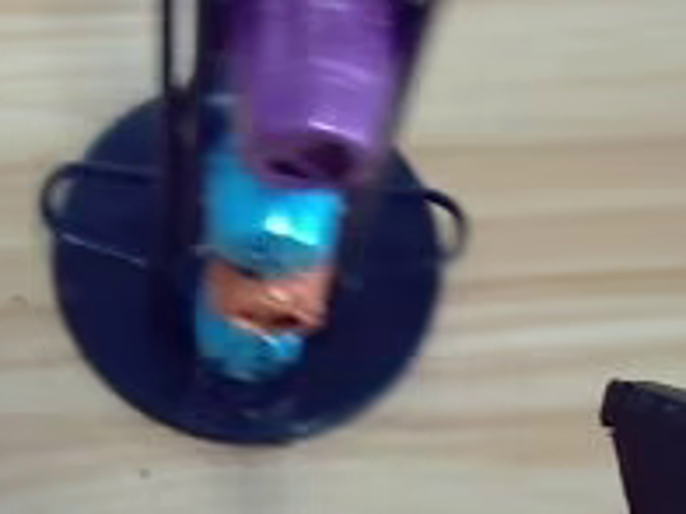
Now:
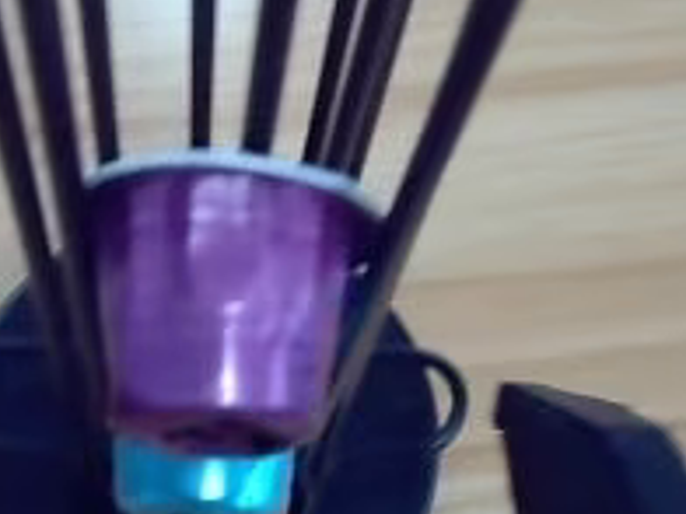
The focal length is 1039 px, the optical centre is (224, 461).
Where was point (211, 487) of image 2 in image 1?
[285, 224]
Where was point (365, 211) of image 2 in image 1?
[397, 2]
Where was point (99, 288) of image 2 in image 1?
[219, 50]
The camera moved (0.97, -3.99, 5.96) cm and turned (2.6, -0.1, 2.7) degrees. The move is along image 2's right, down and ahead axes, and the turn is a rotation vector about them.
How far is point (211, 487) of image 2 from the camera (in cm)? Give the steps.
Match in image 1: (285, 224)
Lens distortion: small
Corrected for the turn = (285, 224) rotated by (-2.6, 0.1, -2.7) degrees = (276, 270)
Shift in y = 270 - 487 = -217 px
Pixels from centre = 270 - 461 = -191 px
Depth = (focal length * move down - pixels from centre * move ahead) / shift = (1039 * (-3.99) - (-191) * 5.96) / (-217) = (-4145.61 - (-1138.36)) / (-217) = -3007.25 / (-217) = 13.9 cm
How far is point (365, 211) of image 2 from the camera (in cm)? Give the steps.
Match in image 1: (397, 2)
Lens distortion: small
Corrected for the turn = (397, 2) rotated by (-2.6, 0.1, -2.7) degrees = (375, 50)
Shift in y = 50 - 211 = -161 px
Pixels from centre = 50 - 461 = -411 px
Depth = (focal length * move down - pixels from centre * move ahead) / shift = (1039 * (-3.99) - (-411) * 5.96) / (-161) = (-4145.61 - (-2449.56)) / (-161) = -1696.05 / (-161) = 10.5 cm
